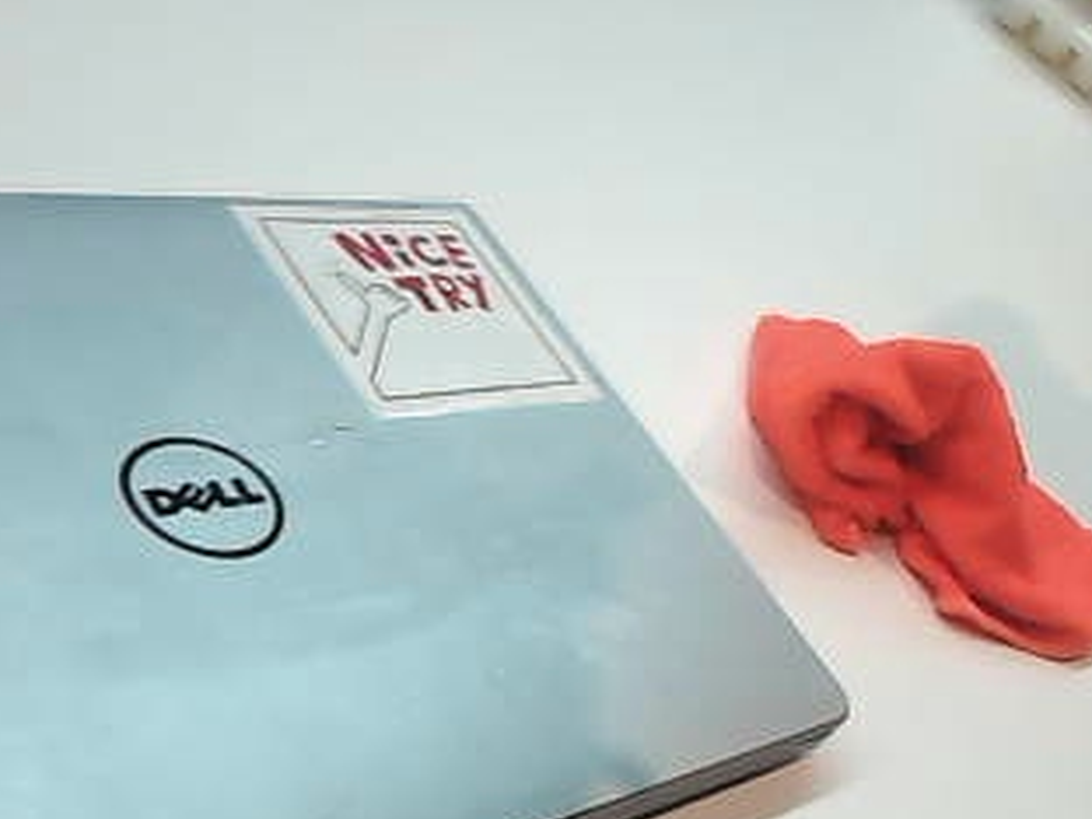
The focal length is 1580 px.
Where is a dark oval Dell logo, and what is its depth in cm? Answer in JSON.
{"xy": [208, 498], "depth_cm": 40.0}
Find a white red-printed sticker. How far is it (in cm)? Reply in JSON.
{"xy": [418, 306], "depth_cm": 50.1}
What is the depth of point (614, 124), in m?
0.69
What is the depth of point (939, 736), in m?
0.52
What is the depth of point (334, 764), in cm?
36.5
